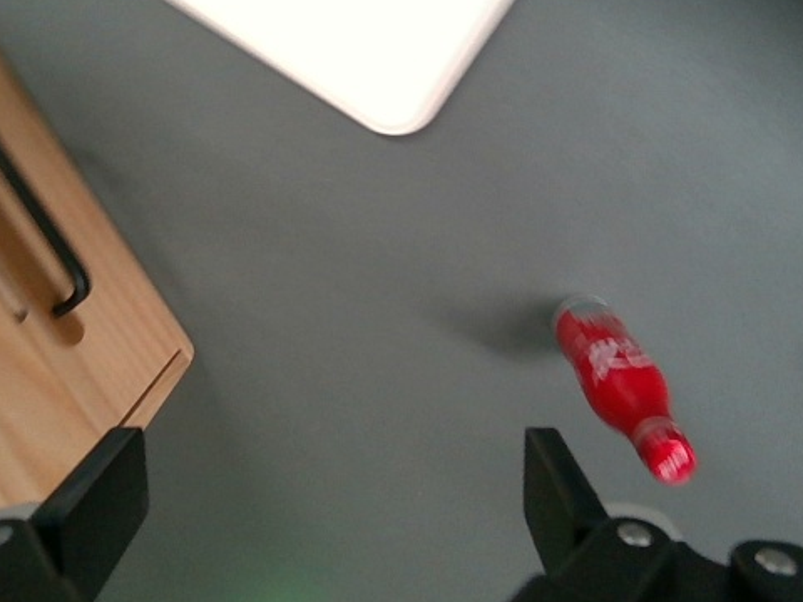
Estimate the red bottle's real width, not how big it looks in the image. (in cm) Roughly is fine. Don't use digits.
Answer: five centimetres
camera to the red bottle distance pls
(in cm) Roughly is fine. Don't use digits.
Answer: forty-two centimetres
